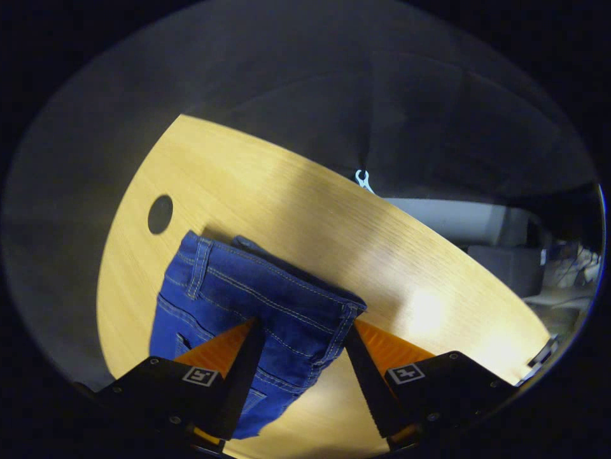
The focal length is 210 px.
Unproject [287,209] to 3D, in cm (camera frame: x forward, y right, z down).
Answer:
(16.7, -1.4, -1.9)

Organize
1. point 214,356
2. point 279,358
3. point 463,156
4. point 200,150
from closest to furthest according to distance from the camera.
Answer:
1. point 214,356
2. point 279,358
3. point 200,150
4. point 463,156

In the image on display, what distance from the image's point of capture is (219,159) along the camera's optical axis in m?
0.202

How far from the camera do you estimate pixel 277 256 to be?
0.523ft

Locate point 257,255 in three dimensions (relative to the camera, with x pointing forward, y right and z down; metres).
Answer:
(0.161, -0.039, 0.024)

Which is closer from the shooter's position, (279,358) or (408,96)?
(279,358)

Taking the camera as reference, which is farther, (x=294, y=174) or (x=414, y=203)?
(x=414, y=203)

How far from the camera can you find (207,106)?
0.281 metres

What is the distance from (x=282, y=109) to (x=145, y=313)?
0.485 meters

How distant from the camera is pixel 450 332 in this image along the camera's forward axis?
110mm

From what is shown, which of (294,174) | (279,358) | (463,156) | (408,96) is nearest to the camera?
(279,358)

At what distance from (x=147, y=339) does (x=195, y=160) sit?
29.1 cm

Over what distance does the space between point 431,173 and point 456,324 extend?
2.489 ft

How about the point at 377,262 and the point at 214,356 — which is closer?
the point at 214,356

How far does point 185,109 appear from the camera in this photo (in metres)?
0.257

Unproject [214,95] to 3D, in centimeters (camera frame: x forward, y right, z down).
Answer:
(26.6, -16.1, -27.7)

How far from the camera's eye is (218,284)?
144 millimetres

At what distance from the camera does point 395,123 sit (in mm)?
476

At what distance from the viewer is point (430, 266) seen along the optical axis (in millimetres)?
128

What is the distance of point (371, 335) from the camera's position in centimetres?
10.4

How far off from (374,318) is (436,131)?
24.70 inches

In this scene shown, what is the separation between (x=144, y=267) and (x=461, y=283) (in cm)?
34.4

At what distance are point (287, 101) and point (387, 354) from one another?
465 mm
